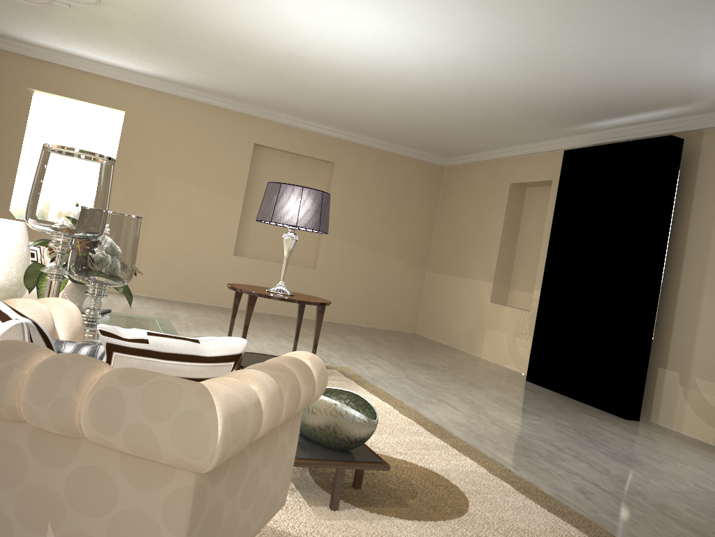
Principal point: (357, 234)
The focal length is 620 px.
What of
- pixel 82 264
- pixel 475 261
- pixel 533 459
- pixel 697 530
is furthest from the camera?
pixel 475 261

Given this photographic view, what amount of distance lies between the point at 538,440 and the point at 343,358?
77.2 inches

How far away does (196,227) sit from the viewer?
7.03m

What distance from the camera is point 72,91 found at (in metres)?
6.50

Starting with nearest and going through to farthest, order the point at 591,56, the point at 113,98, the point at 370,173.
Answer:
the point at 591,56 < the point at 113,98 < the point at 370,173

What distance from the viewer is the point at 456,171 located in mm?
7966

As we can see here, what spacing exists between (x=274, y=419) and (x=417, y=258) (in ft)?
23.1

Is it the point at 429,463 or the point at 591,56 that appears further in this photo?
the point at 591,56

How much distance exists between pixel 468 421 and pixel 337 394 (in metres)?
1.61

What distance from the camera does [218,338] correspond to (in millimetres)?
1231

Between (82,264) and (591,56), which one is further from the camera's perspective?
(591,56)

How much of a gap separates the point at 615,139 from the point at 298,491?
4539mm

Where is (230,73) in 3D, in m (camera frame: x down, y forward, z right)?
(-1.57, 5.99, -1.23)

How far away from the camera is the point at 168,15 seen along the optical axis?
15.4ft

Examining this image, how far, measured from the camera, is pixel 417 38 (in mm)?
4229

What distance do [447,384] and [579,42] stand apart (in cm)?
257

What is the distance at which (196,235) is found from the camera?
23.1 ft

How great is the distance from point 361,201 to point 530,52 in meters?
3.92

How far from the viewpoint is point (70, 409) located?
0.98 metres

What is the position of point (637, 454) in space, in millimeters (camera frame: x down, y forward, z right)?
(1240, 3498, 1582)

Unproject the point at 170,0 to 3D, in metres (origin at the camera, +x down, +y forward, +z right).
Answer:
(-1.66, 4.37, -1.32)

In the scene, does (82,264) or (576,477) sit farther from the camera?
(576,477)

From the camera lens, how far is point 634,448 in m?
3.65
